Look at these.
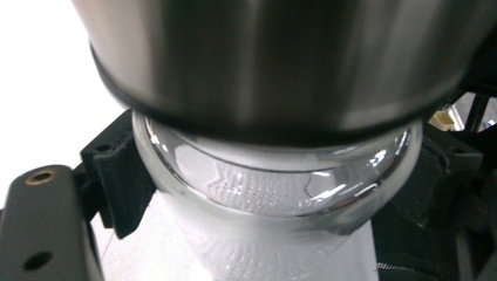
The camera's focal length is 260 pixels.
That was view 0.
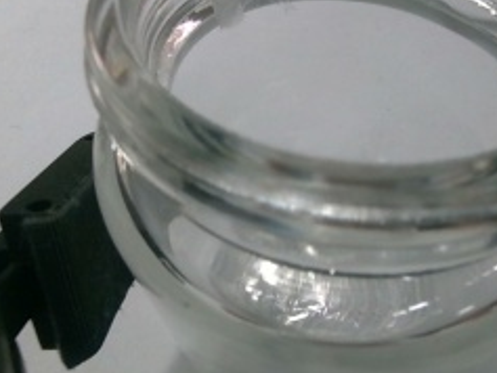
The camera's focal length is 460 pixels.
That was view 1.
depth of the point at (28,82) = 8.1 inches.
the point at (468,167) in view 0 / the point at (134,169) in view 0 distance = 3.9 inches.
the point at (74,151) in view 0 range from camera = 8.8 inches.
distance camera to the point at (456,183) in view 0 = 2.8 inches.
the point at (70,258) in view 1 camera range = 3.1 inches.
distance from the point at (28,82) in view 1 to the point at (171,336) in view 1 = 5.2 inches.
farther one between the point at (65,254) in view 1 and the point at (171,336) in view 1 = The point at (171,336) in view 1.
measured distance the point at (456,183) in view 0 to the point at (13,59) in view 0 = 15.8 inches.
